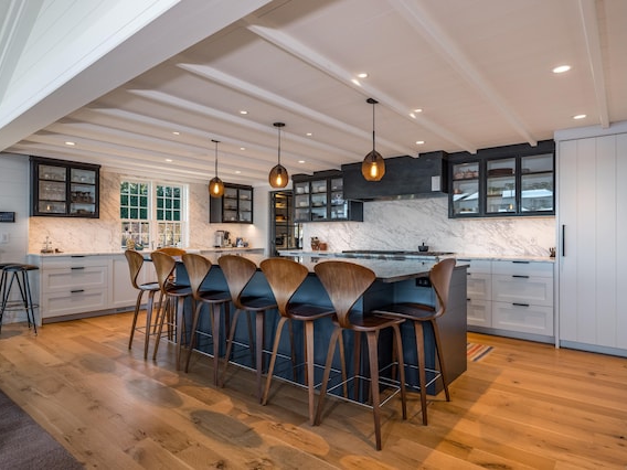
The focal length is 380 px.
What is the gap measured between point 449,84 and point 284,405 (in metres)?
2.77

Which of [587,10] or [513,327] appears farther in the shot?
[513,327]

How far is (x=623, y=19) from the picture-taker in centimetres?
218

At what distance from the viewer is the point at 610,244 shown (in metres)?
4.06

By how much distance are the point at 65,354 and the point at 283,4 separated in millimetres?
3864

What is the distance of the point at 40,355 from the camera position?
3.86 m

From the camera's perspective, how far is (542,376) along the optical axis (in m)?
3.39

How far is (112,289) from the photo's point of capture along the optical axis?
234 inches

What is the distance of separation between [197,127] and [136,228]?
375cm

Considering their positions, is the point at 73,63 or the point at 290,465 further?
the point at 73,63

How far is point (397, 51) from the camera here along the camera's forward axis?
8.35ft

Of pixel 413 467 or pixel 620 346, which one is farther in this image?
pixel 620 346

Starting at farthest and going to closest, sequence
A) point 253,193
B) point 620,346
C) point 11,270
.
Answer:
point 253,193 > point 11,270 > point 620,346

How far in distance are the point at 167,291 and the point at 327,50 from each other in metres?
2.59

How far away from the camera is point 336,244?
7.33 meters

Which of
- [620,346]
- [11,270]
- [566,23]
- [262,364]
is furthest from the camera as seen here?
[11,270]

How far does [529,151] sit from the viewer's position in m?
4.94

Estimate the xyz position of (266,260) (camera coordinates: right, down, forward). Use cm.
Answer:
(-33, 18, 272)

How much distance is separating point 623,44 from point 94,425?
415 centimetres

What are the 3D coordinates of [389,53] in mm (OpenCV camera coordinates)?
(505, -1214, 2573)

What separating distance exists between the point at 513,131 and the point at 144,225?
6341 mm

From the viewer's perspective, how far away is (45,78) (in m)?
2.86

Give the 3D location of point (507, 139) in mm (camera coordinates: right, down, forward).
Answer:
(2414, -1190, 4807)
